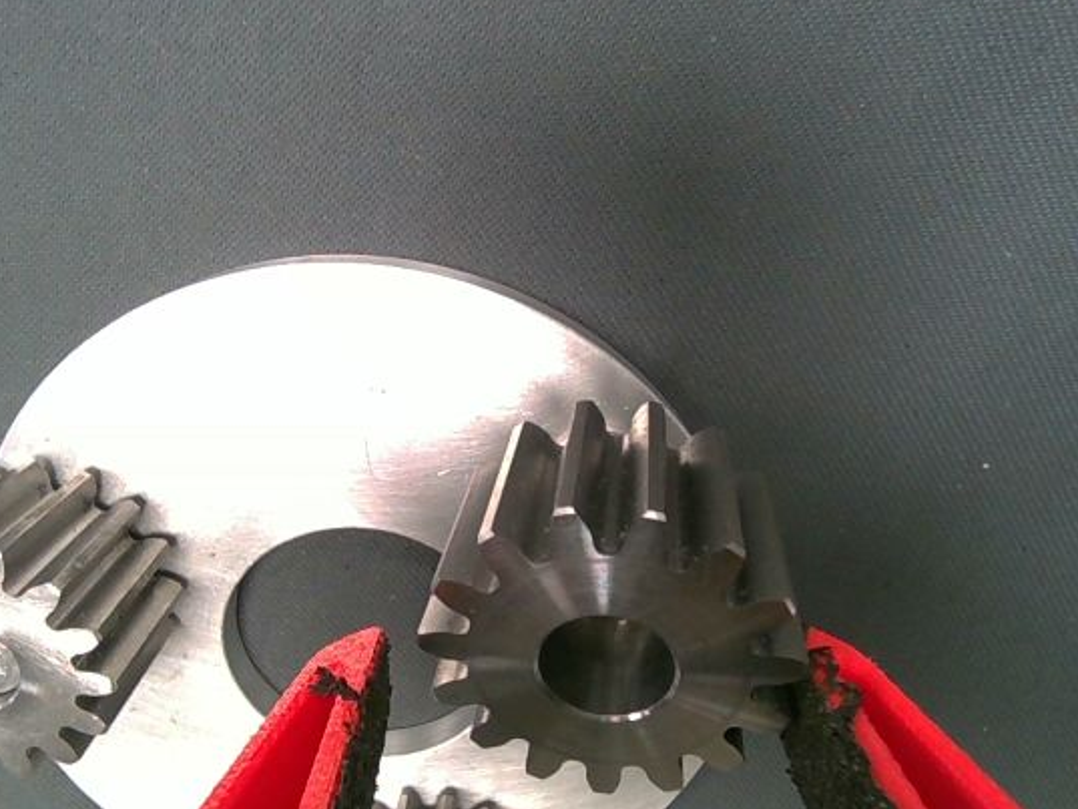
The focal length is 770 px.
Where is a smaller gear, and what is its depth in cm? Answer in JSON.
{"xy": [17, 603], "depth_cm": 10.5}
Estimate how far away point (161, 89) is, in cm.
10.6
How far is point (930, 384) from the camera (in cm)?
12.2
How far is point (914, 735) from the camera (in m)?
0.071
